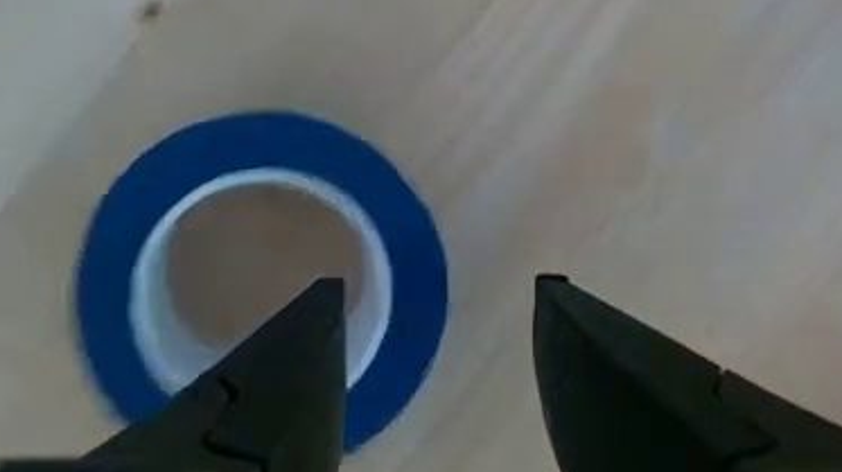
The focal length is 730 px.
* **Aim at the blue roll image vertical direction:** up
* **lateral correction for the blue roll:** 2 centimeters left
